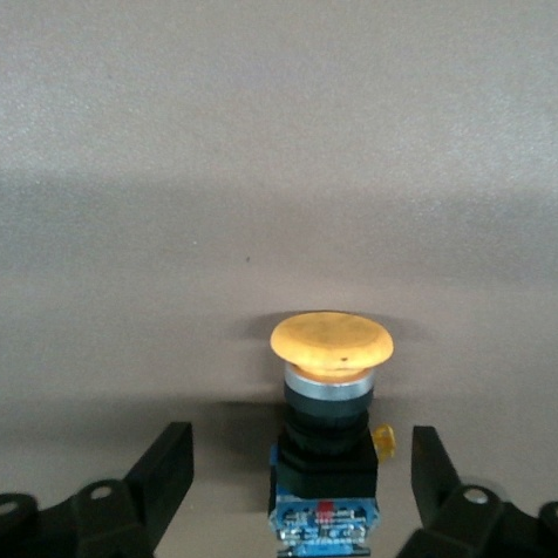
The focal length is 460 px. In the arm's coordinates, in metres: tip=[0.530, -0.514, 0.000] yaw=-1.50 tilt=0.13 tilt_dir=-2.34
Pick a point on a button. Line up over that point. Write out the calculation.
Button: at (327, 435)
Where the gripper would land: (302, 458)
Offset right in the image ≈ 0.008 m
Offset up in the image ≈ 0.018 m
Image right, in the arm's axes = (cos(yaw), sin(yaw)) = (cos(-1.50), sin(-1.50)) = (0.071, -0.997)
Image up, in the arm's axes = (-sin(yaw), cos(yaw)) = (0.997, 0.071)
Move = offset right × image right + offset up × image up = 0.008 × (0.071, -0.997) + 0.018 × (0.997, 0.071) = (0.019, -0.007) m
Target = tip + move = (0.530, -0.514) + (0.019, -0.007) = (0.549, -0.521) m
Distance to move = √(0.019² + (-0.007)²) = 0.02025 m
Lined up before moving (within 0.02 m)? 0.02025 ≥ 0.02, so no
